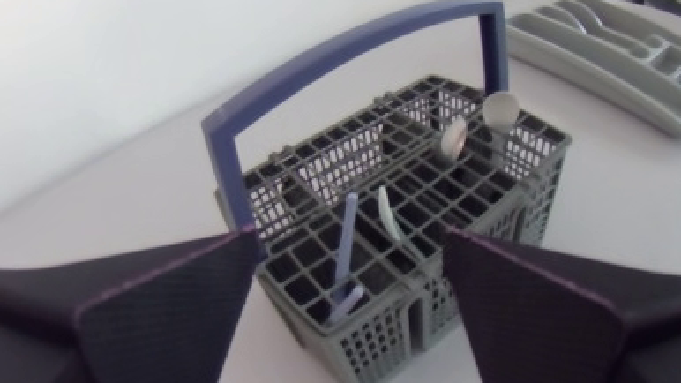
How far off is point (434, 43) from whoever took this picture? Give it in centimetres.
65.7 cm.
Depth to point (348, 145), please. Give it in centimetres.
30.0 cm.
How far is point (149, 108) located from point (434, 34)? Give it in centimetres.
53.1 cm.
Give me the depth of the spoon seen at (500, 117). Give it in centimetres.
26.8 cm.
